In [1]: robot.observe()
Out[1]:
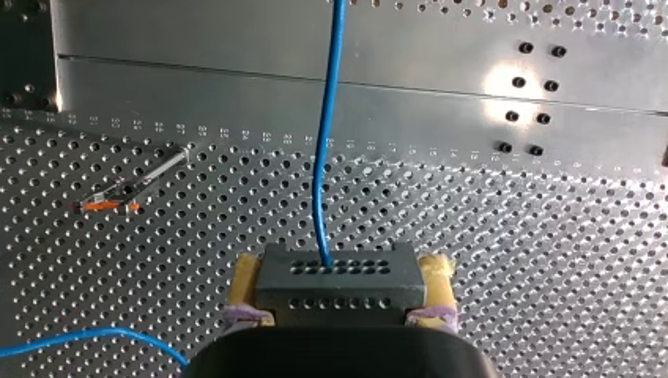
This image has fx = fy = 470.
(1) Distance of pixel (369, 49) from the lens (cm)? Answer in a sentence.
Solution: Pixel (369, 49) sits about 42.5 cm away.
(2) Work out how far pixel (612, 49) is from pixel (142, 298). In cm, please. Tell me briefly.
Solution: Roughly 51.6 cm.
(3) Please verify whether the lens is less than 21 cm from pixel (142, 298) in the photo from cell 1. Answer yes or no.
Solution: no
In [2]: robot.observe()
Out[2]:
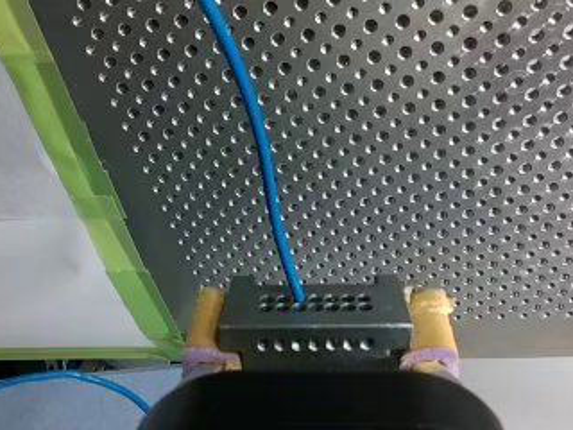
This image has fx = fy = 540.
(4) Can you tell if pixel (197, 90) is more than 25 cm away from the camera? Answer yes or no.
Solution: yes
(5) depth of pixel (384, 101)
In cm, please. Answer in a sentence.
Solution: The camera is 37.3 cm from pixel (384, 101).
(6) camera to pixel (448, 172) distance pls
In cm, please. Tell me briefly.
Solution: Close to 40.3 cm.
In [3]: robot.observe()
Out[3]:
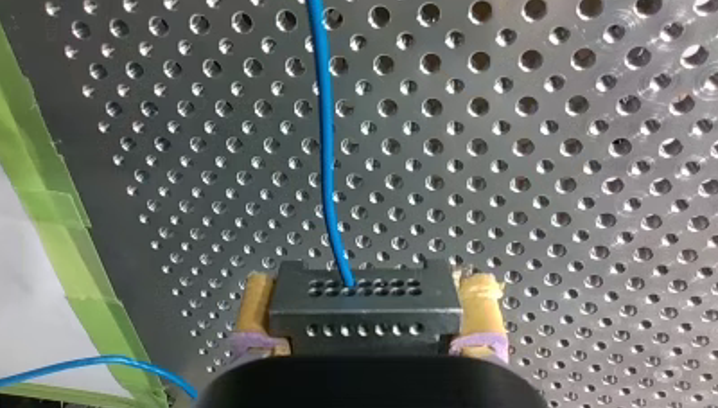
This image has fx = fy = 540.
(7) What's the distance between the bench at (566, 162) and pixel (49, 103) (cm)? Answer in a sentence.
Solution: I'd say 25.8 cm.
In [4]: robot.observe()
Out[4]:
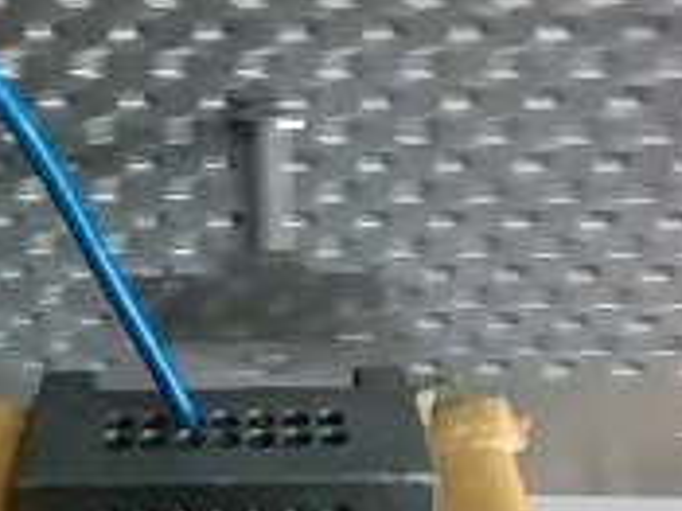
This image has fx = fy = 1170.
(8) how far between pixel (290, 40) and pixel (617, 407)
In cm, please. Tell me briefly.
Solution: Estimated: 17.3 cm.
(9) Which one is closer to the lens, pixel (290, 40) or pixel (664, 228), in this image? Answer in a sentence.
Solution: Pixel (290, 40) is nearer the lens.
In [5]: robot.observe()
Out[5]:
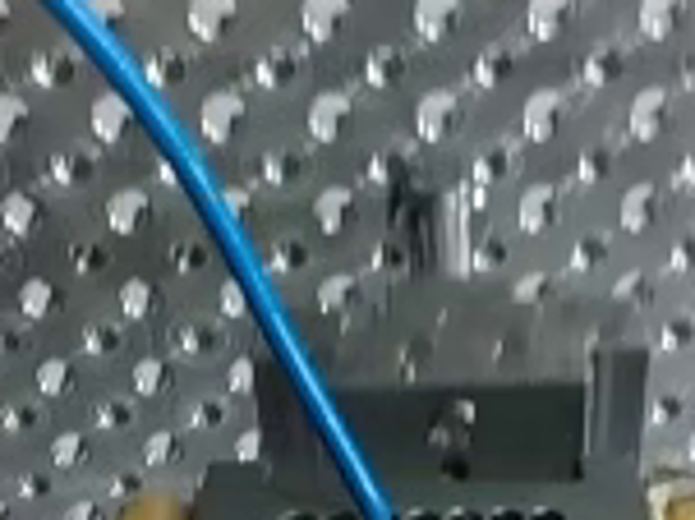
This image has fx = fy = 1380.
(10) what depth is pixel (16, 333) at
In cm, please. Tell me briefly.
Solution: About 29.1 cm.
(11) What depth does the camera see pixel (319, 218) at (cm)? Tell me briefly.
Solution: 27.3 cm from the camera.
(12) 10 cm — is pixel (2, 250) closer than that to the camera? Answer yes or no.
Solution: no
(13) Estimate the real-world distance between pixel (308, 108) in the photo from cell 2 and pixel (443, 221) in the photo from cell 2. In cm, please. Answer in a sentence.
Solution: It's about 14.6 cm.
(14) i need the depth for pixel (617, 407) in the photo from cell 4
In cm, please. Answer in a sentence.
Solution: It's about 38.0 cm away.
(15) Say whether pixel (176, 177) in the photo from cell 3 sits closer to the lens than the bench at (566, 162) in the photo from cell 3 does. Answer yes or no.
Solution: no
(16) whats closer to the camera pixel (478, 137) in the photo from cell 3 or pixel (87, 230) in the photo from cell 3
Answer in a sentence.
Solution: It looks like pixel (478, 137) in the photo from cell 3 is nearer.
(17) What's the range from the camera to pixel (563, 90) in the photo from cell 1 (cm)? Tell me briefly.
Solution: 43.8 cm.
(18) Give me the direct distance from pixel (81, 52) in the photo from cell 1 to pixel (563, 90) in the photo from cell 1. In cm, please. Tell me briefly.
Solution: Around 43.6 cm, point to point.
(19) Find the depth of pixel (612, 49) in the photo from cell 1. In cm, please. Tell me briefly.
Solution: Close to 42.7 cm.
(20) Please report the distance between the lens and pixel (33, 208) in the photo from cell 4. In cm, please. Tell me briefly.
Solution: Roughly 31.0 cm.
